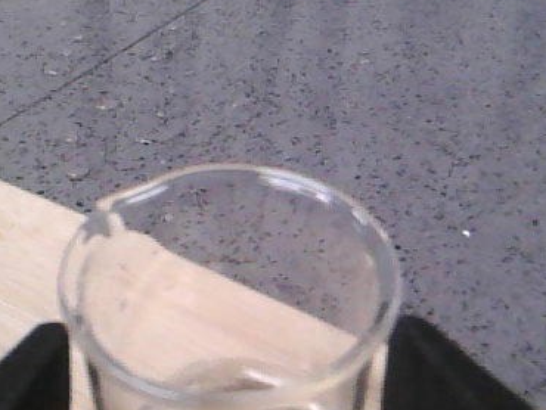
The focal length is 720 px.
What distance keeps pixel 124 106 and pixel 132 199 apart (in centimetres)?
18.0

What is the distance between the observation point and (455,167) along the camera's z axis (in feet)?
0.86

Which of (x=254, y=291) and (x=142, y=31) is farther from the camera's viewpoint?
(x=142, y=31)

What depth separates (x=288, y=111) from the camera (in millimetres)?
291

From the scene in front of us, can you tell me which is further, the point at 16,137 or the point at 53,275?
the point at 16,137

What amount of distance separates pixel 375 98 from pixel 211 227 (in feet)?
0.62

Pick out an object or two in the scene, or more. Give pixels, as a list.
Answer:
- beaker [233, 367]

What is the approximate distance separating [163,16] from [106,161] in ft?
0.43

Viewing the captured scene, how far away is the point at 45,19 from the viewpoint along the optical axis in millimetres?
352

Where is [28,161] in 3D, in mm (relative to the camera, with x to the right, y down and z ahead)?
(-88, -16, 255)

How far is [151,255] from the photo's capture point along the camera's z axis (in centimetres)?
12.6

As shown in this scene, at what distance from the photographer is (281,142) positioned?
272 millimetres

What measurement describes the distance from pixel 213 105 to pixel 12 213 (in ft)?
0.36

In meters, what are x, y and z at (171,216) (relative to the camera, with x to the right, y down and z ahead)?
(-0.017, 0.002, 0.123)

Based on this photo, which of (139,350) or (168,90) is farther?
(168,90)

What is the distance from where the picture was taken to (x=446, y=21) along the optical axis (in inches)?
14.46

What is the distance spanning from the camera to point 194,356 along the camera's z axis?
6.14 inches

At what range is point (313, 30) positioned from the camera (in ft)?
1.16
